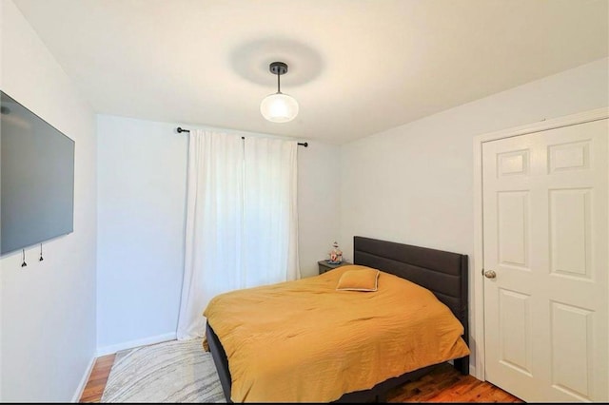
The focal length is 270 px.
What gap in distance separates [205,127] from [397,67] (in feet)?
7.77

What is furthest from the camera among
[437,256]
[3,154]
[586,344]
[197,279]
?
[197,279]

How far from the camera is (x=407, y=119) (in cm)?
295

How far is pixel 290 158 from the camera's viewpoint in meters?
3.73

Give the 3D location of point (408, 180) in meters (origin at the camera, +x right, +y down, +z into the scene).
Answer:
(1.19, -0.25, 3.06)

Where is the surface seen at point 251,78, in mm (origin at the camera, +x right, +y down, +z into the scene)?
(-394, -927, 2008)

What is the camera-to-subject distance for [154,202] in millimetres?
3066

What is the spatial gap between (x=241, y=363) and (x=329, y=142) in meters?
3.20

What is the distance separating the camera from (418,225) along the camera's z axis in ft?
9.55

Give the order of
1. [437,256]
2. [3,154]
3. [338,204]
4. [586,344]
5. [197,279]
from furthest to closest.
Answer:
[338,204] → [197,279] → [437,256] → [586,344] → [3,154]

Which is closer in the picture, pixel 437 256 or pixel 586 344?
pixel 586 344

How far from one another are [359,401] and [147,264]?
8.76 ft

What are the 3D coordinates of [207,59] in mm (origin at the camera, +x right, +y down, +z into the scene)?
(-630, -935, 1755)

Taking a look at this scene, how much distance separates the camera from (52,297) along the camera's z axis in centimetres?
161

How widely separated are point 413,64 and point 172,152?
2.67 meters

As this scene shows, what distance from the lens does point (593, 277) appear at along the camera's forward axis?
1724 millimetres

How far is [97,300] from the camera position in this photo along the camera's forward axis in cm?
282

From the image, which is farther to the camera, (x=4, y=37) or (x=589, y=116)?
(x=589, y=116)

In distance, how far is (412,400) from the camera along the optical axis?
935mm

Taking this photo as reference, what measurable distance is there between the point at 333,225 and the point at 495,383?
2551mm

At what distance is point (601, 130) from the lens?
5.57 ft

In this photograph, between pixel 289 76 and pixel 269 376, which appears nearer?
pixel 269 376

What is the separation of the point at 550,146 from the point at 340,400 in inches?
84.8
